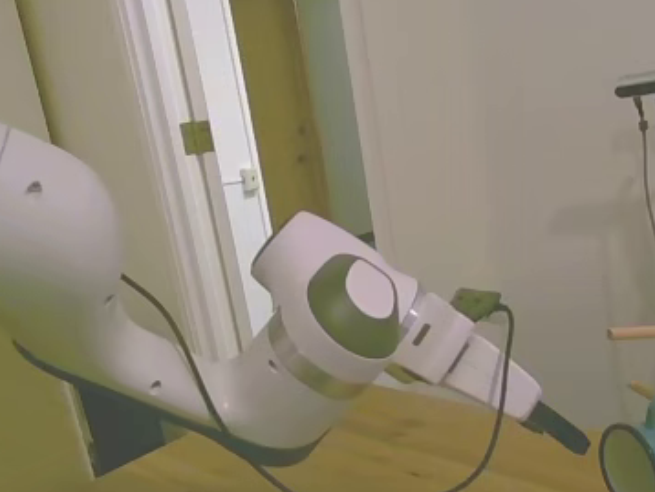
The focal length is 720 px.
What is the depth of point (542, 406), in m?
0.655
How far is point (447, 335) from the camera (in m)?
0.598
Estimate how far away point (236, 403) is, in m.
0.565
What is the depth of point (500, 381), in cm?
59.8
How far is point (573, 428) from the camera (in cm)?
67.5
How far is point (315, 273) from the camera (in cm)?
56.1
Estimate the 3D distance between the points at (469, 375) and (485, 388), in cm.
1.7
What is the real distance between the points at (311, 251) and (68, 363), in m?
0.200
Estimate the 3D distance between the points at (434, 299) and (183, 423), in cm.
23.2
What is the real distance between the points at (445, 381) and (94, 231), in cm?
29.8
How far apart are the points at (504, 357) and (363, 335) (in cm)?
13.3
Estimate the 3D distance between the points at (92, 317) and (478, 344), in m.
0.295
